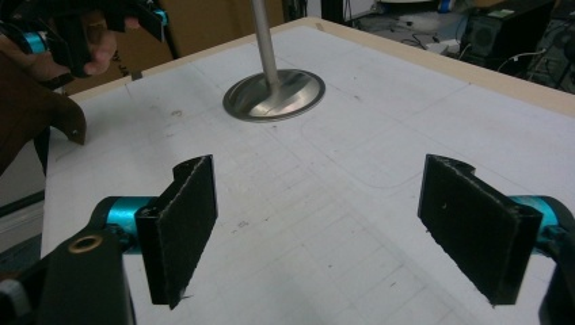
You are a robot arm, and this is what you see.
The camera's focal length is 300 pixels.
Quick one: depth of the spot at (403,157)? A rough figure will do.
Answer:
0.29 m
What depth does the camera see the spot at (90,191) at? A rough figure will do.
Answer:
0.32 m
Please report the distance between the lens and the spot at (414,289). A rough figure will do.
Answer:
0.20 m
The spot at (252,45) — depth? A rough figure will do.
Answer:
0.59 m
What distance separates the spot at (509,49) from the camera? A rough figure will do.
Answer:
1.41 m
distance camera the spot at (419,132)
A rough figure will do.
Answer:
0.32 m
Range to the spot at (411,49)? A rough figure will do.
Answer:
0.52 m
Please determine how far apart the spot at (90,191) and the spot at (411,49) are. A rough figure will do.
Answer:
0.53 m
